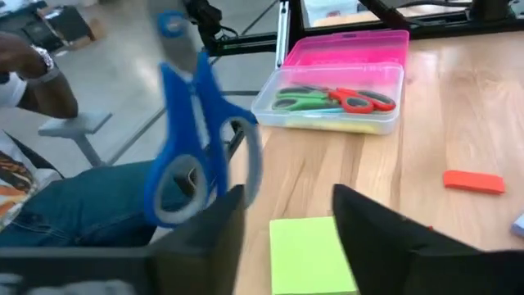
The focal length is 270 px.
Report the distance the scissors at <188, 140> lies ahead of the fingertips along the gripper's heading.
3.8 centimeters

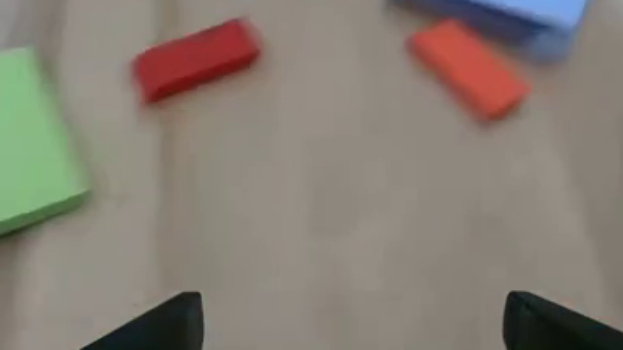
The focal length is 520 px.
Report the distance the red block lies ahead of the fingertips along the gripper's heading.
11.4 centimeters

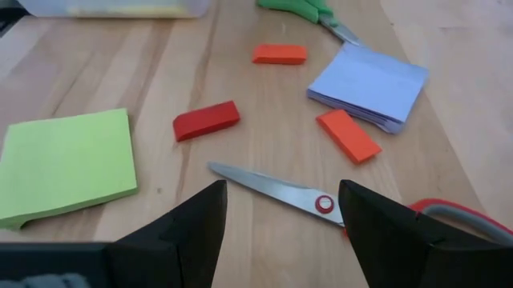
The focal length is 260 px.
Report the distance the red scissors at <321, 199> lies ahead of the fingertips along the gripper's heading.
3.8 centimeters

